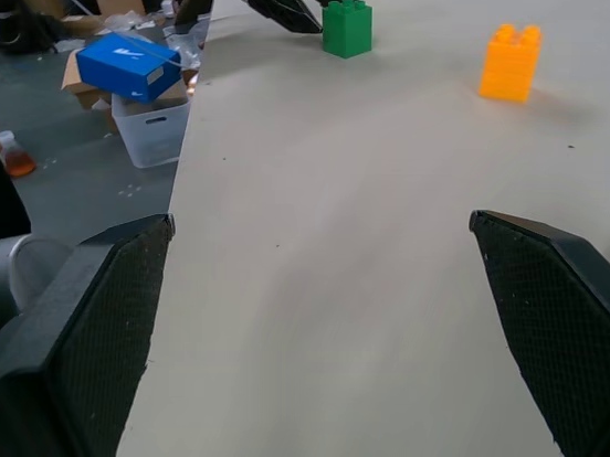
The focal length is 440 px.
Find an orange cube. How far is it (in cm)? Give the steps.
Location: (513, 51)
Opposite edges: (504, 98), (517, 32)
Size in pixels = sqrt((517 - 504)^2 + (98 - 32)^2) = 67 px
Actual size: about 4.4 cm
Depth = focal length * actual size / size in pixels = 440 * 4.4 / 67 = 28.9 cm
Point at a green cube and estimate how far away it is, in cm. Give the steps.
Location: (348, 20)
Opposite edges: (324, 28), (371, 28)
Size in pixels = 371 - 324 = 47 px
Actual size: about 4.1 cm
Depth = focal length * actual size / size in pixels = 440 * 4.1 / 47 = 38.4 cm
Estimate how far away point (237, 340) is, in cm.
16.1
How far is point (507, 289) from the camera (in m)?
0.087
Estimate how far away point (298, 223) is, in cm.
21.1
